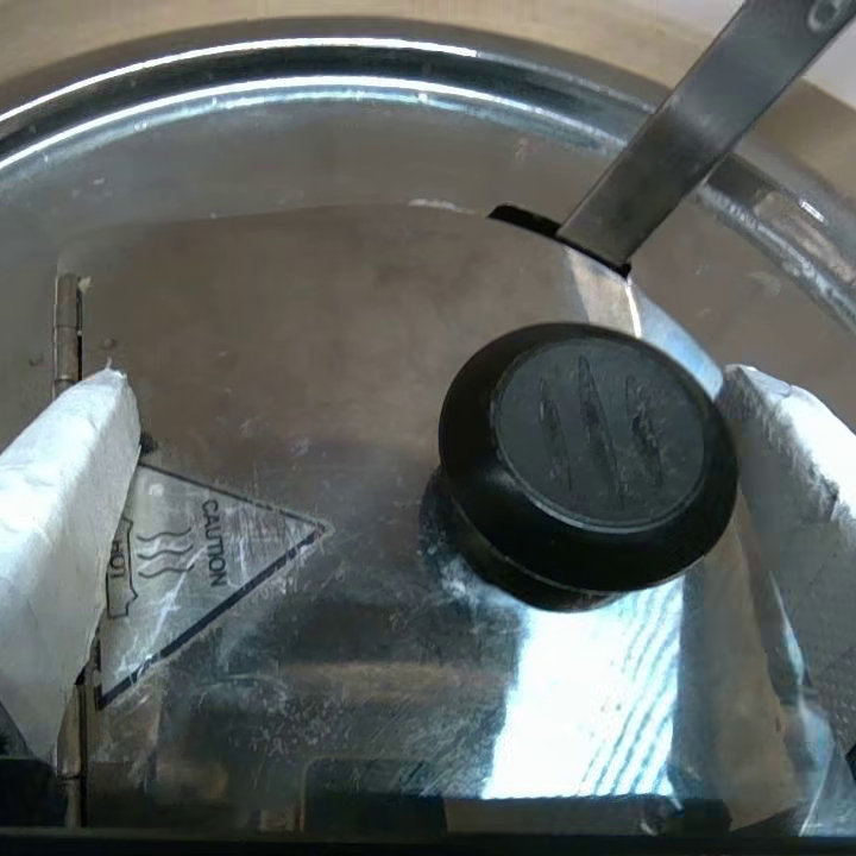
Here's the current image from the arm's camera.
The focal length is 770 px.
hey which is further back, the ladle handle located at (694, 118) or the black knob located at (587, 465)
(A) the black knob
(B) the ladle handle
B

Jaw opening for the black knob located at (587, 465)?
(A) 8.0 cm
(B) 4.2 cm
B

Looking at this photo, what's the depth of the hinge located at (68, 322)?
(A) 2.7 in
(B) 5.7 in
B

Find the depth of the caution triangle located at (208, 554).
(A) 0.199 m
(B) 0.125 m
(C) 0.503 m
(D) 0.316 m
B

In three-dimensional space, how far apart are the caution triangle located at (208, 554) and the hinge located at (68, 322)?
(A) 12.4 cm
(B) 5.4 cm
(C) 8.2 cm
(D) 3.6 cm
B

